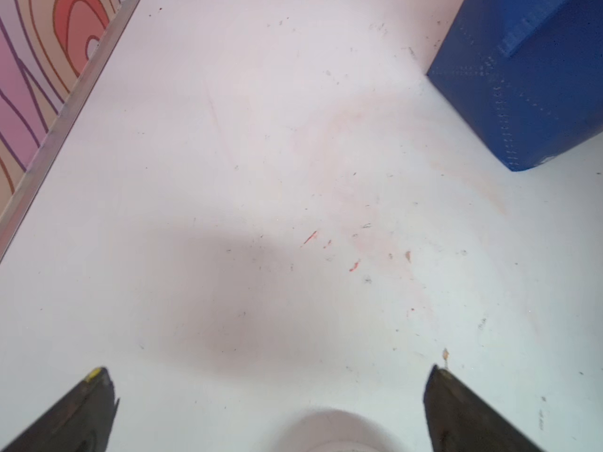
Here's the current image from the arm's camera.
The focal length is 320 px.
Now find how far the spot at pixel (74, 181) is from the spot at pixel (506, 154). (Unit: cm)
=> Somewhere around 35.9 cm.
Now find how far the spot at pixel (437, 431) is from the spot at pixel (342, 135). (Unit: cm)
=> Somewhere around 22.5 cm.
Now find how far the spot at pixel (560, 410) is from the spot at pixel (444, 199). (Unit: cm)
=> Somewhere around 13.8 cm.
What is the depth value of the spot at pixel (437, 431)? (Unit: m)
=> Looks like 0.096 m.
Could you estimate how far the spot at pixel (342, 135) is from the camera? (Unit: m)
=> About 0.281 m.
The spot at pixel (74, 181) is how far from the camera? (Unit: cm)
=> It's about 25.1 cm away.
